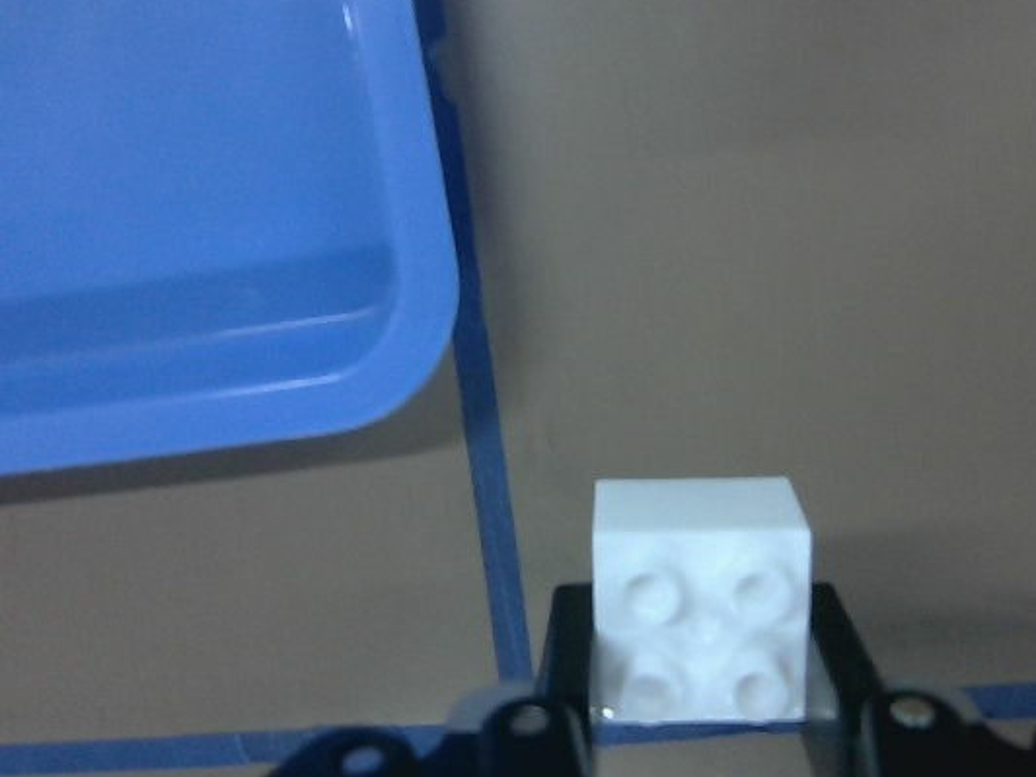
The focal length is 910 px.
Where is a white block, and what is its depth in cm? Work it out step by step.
Position in the image: (698, 557)
Edge pixels: (702, 480), (702, 721)
Span in pixels = 721 - 480 = 241 px
Actual span ≈ 3.6 cm
Distance from the camera = focal length × actual span / span in pixels = 910 × 3.6 / 241 = 13.6 cm
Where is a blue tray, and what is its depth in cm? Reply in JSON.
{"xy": [226, 254], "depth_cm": 24.3}
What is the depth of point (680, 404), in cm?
24.0
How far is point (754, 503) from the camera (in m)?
0.140
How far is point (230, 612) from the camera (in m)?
0.257
